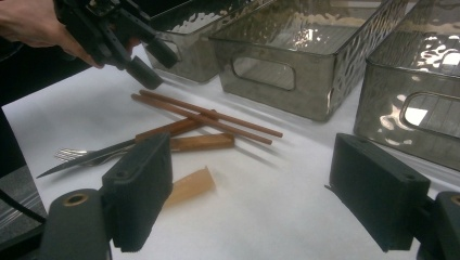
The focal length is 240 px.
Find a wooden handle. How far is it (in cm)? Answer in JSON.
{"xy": [193, 184], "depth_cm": 20.6}
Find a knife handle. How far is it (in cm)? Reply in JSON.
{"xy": [206, 142], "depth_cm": 24.2}
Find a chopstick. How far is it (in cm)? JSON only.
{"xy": [158, 104], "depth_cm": 31.8}
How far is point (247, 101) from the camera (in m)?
0.299
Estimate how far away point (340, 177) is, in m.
0.091
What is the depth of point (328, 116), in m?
0.241
